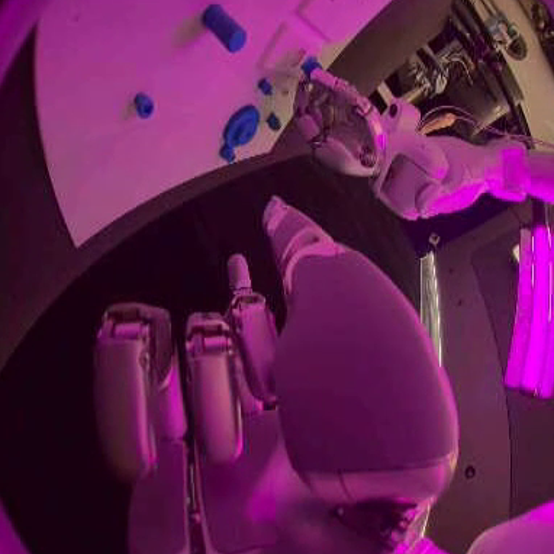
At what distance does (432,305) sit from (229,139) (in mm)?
2195

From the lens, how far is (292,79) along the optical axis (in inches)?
9.41

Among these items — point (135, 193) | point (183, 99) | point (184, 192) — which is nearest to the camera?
point (183, 99)

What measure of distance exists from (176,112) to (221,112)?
0.07 metres

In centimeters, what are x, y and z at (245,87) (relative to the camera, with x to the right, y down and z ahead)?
(-4.2, -18.8, 20.0)

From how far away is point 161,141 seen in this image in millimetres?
170

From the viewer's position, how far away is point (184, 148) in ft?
0.69

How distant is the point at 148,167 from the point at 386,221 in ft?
6.63

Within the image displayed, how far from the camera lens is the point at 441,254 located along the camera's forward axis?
1.88 metres

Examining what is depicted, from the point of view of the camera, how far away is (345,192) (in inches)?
54.08

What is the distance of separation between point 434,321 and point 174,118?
2.16m

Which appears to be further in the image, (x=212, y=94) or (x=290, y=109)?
(x=290, y=109)

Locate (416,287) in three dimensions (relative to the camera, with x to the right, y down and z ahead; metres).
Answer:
(1.520, 0.074, 1.778)

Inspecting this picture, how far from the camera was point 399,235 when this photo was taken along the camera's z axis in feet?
6.14

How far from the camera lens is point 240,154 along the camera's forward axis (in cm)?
32.8

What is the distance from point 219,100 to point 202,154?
0.246ft

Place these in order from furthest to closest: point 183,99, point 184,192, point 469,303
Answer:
point 469,303 → point 184,192 → point 183,99

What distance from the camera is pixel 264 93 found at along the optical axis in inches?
8.45

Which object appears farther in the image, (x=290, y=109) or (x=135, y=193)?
(x=290, y=109)

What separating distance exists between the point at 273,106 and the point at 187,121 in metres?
0.16

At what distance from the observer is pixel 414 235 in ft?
6.83

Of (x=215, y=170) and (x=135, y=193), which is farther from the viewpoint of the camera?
(x=215, y=170)

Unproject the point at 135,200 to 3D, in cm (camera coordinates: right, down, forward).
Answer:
(-17.6, -7.8, 20.2)
